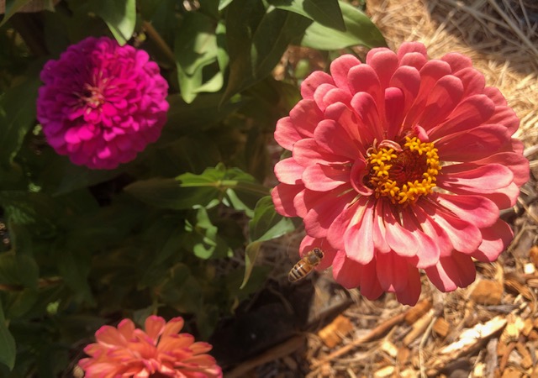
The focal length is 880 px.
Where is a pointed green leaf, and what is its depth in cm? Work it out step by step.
Position in the image: (195, 55)
Opposite edges: (191, 102), (197, 12)
Size in pixels = √((197 - 191)² + (102 - 12)²) = 90 px
Physical size ≈ 3.5 cm
Depth = focal length × physical size / size in pixels = 880 × 3.5 / 90 = 34.2 cm
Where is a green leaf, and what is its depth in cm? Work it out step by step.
Position in the image: (198, 189)
Opposite edges: (128, 192), (267, 189)
Size in pixels = √((267 - 128)² + (192 - 189)²) = 139 px
Physical size ≈ 5.2 cm
Depth = focal length × physical size / size in pixels = 880 × 5.2 / 139 = 32.9 cm
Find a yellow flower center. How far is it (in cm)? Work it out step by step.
Position in the image: (403, 170)
Opposite edges: (365, 182), (438, 161)
Size in pixels = √((438 - 365)² + (182 - 161)²) = 76 px
Physical size ≈ 2.4 cm
Depth = focal length × physical size / size in pixels = 880 × 2.4 / 76 = 27.8 cm
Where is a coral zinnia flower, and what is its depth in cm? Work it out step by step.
Position in the image: (401, 169)
Opposite edges: (343, 55), (459, 285)
Size in pixels = √((459 - 343)² + (285 - 55)²) = 258 px
Physical size ≈ 7.9 cm
Depth = focal length × physical size / size in pixels = 880 × 7.9 / 258 = 26.9 cm
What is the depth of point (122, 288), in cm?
37.4
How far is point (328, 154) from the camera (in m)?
0.27
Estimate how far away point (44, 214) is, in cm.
33.7
